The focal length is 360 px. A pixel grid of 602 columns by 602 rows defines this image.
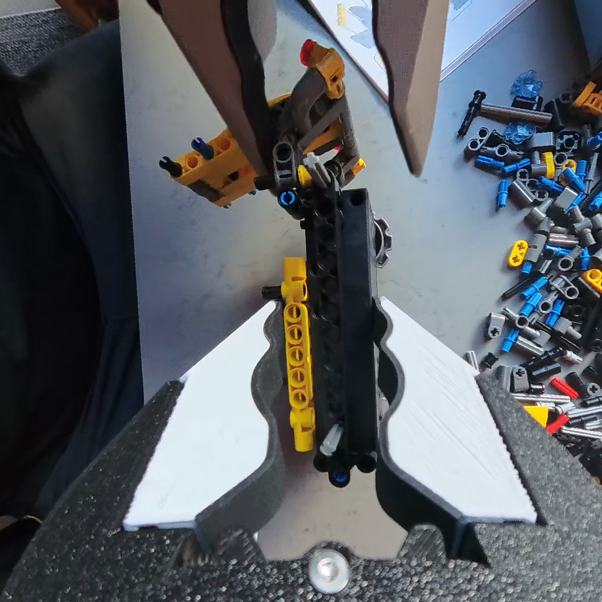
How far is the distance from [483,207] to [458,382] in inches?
6.61

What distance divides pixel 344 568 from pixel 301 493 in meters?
0.197

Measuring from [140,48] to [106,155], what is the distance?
0.124 meters

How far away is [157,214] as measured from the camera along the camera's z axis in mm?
257

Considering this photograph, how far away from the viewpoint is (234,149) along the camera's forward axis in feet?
0.519

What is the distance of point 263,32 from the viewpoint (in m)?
0.153

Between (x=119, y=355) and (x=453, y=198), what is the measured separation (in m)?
0.323

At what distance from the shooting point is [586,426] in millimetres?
193

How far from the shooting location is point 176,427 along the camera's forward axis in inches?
3.12

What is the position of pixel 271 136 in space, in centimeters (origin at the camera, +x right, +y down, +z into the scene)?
(-1.0, -5.9, 14.2)

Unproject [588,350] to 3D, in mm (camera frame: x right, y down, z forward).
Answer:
(173, 30, 199)

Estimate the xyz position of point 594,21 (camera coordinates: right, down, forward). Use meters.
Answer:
(0.158, -0.147, 0.197)

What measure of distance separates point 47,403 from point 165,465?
318 mm

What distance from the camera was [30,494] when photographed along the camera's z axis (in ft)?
1.160

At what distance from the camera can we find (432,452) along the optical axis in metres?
0.069

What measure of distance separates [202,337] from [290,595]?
21.1 centimetres

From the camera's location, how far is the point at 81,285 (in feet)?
1.168

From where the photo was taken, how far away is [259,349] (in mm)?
105
